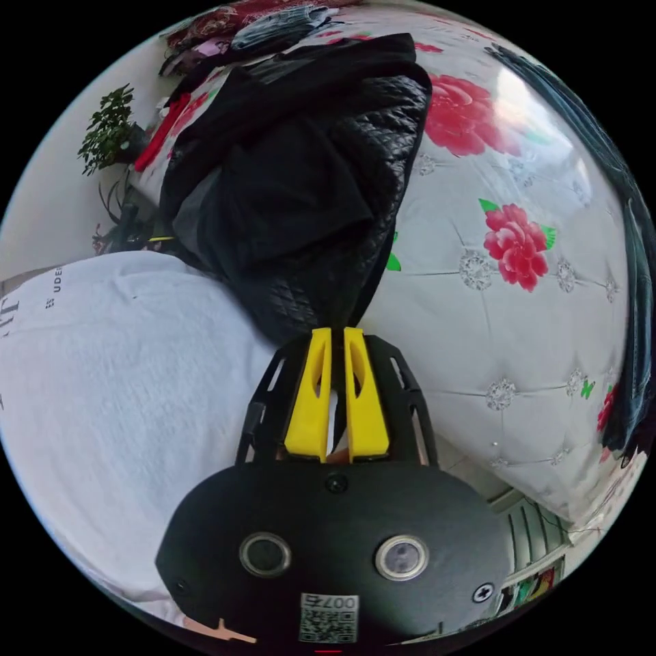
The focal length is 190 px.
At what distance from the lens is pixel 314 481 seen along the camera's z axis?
4.5cm

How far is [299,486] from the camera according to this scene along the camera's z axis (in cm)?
4.4

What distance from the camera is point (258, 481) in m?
0.044
